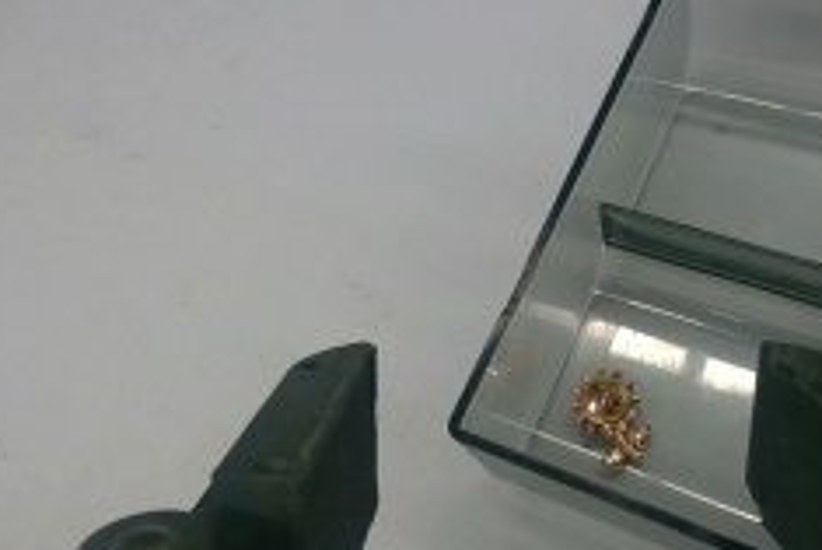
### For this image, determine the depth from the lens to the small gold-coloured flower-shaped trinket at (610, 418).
Maybe 0.16m.

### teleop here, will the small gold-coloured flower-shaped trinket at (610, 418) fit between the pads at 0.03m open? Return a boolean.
true

